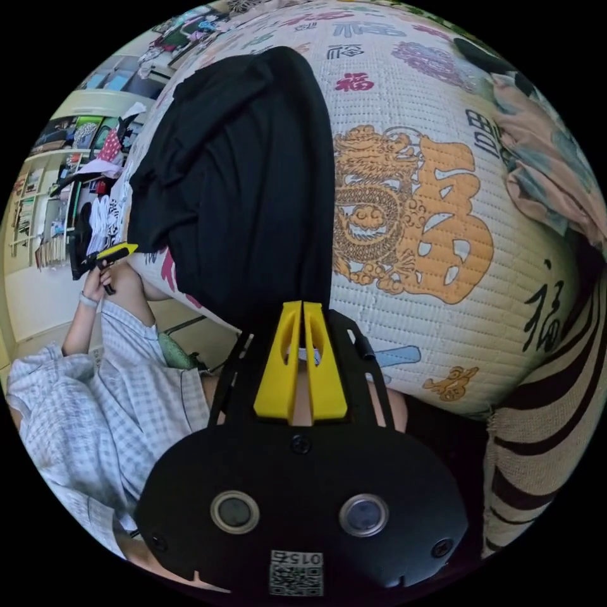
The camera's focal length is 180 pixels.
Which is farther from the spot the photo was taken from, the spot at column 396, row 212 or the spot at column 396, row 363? The spot at column 396, row 363.
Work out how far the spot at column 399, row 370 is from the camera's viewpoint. 16.2 cm.
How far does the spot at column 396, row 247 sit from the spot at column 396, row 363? 11.2 cm.
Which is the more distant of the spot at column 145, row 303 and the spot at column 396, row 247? The spot at column 145, row 303.
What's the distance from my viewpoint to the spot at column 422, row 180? 11.4 cm.
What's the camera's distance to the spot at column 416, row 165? 11.1 cm.
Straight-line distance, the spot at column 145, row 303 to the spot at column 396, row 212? 68.9 cm.
